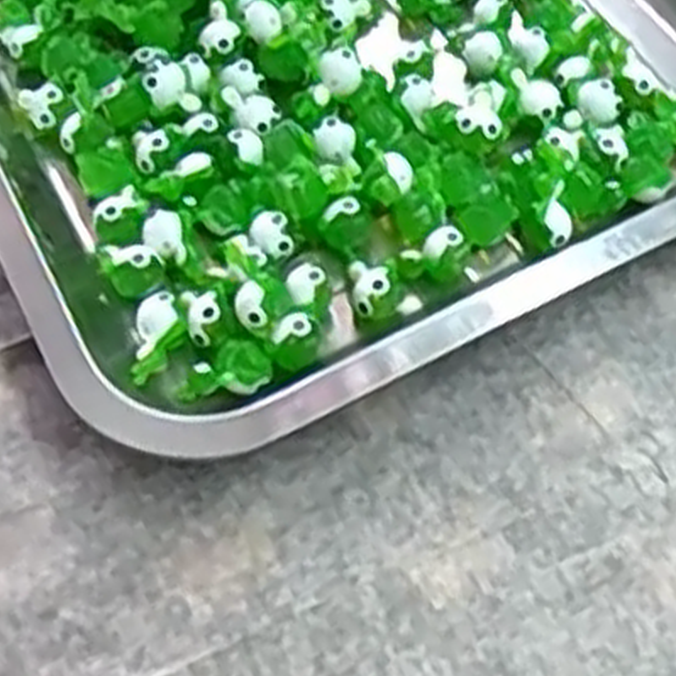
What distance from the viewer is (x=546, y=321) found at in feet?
1.142

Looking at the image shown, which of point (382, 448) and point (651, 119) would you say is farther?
point (651, 119)

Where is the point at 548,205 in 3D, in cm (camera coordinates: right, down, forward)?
(6.3, -3.9, 34.7)

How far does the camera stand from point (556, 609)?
304 mm

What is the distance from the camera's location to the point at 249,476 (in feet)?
1.075

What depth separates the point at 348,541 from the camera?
0.318 m

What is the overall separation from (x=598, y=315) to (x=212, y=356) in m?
0.114

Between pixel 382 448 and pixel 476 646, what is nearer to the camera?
pixel 476 646

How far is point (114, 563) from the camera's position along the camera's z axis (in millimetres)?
317

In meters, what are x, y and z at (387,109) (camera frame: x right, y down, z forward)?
(0.016, -0.074, 0.378)

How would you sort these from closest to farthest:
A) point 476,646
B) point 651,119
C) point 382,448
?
1. point 476,646
2. point 382,448
3. point 651,119

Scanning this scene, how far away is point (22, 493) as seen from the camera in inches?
12.92

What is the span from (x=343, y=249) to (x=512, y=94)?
0.257 ft

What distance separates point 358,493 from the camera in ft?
1.066

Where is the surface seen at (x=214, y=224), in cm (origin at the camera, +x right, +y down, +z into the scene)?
(-3.7, -3.5, 35.9)

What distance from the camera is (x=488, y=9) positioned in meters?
0.400

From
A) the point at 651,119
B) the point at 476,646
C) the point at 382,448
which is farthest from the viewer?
the point at 651,119

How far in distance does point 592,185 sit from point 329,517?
0.424 feet

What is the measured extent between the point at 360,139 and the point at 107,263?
87 mm

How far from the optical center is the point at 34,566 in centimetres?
31.8

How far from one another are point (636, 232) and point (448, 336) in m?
0.065

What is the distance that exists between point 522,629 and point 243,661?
0.228 feet
